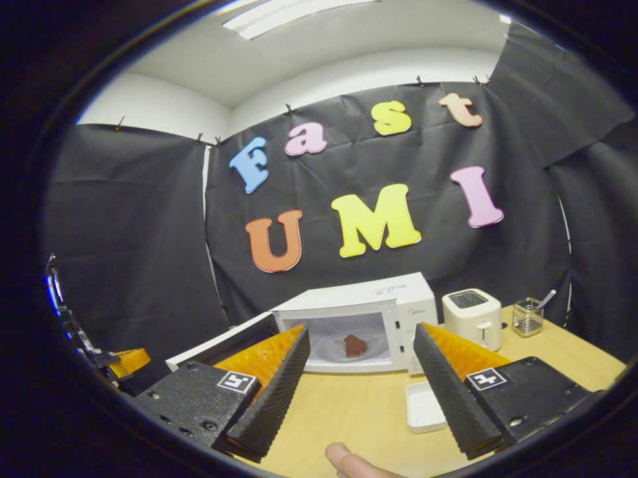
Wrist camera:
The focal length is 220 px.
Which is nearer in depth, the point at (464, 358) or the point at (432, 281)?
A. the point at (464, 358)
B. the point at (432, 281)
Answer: A.
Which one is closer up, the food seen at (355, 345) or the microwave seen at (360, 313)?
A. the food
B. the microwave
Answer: B.
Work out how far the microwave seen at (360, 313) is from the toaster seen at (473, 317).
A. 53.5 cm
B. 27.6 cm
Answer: B.
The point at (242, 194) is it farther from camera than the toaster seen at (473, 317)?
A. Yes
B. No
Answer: A.
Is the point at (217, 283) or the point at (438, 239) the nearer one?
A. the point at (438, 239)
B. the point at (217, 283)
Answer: A.
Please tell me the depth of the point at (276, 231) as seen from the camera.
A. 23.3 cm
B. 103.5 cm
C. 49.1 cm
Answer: B.
